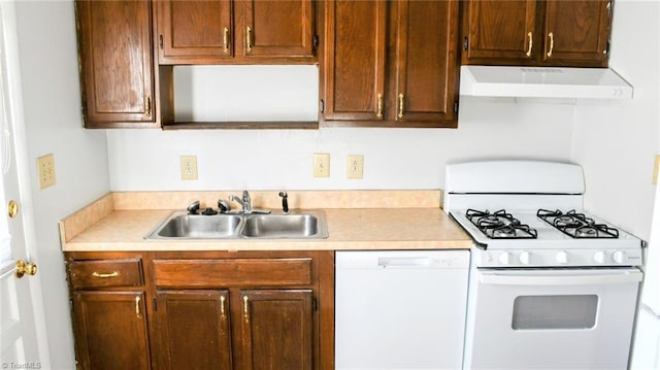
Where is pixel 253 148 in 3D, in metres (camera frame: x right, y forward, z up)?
(-0.39, 2.58, 0.19)

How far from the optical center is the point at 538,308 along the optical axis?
210cm

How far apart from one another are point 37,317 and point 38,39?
1.04m

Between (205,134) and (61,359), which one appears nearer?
(61,359)

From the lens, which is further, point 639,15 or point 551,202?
point 551,202

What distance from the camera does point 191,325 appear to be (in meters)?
2.13

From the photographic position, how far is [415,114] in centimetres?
227

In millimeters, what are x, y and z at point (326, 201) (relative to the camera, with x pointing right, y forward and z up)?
(-19, 2623, -86)

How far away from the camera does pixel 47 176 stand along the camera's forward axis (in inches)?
76.6

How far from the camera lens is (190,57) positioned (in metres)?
2.20

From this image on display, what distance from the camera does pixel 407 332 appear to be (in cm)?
218

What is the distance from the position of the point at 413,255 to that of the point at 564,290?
0.63 metres

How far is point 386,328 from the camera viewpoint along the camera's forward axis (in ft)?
7.12

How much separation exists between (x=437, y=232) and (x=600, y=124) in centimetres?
95

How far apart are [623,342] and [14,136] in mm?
2517

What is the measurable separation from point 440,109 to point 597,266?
928 millimetres

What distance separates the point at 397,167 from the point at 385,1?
0.84 m

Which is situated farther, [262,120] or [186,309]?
[262,120]

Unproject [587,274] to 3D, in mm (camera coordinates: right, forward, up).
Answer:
(1041, 2029, -363)

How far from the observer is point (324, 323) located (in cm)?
216

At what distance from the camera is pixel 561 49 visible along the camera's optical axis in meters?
2.25
